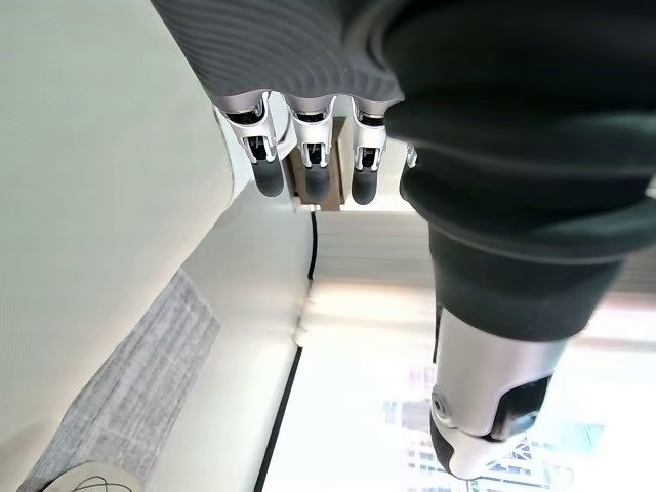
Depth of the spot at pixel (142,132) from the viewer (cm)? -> 37.6
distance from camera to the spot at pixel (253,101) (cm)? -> 9.3
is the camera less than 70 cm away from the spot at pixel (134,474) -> Nope
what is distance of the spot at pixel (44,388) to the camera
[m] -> 0.308
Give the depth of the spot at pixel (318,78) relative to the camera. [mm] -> 72
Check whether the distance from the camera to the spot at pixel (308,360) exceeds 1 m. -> Yep
